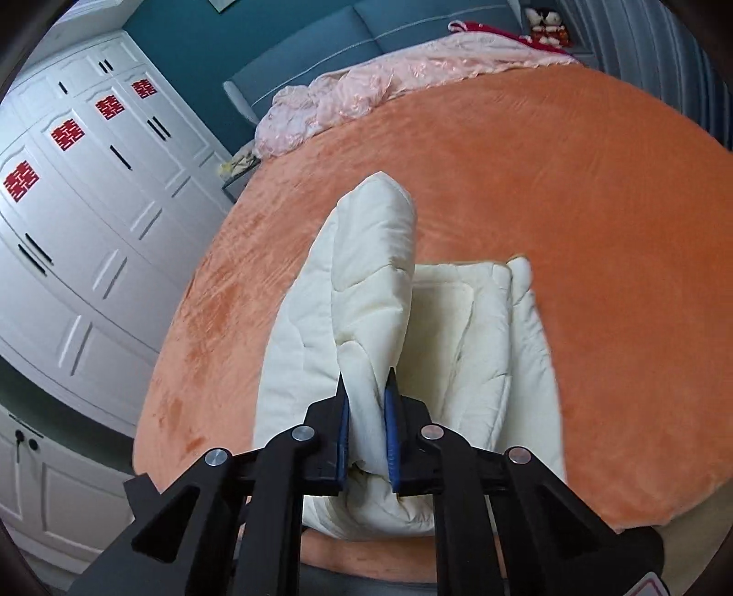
quick q: the bed @ (572, 206) under 23 cm from the cam? True or false?
Answer:
false
How far is the spot at (241, 216) away from the bed @ (572, 206)? Roughly is fine.
Answer:
Around 99 cm.
what is distance between the spot at (330, 416) and the spot at (255, 238)
Roughly is fine.
Answer:
Roughly 75 cm.
Distance from camera to the spot at (188, 399) minus distance to the spot at (330, 416): what is it? Roughly is fine.
Answer:
By about 38 cm.
Figure out whether the spot at (197, 241) or the spot at (241, 216) is nearer the camera.
Answer:
Closer: the spot at (241, 216)
Can you tell if the spot at (252, 256) is more than 50 cm away from the camera? True or false?
Answer:
true
Estimate, in the real 3D scene, the distance from the spot at (197, 241) to the spot at (252, 256). Roughly is fine.
Answer:
Close to 117 cm.
When you look at this picture and think about how far things are from the camera, which would you say is nearer, the spot at (328, 102) or the spot at (255, 238)?
Answer:
The spot at (255, 238).
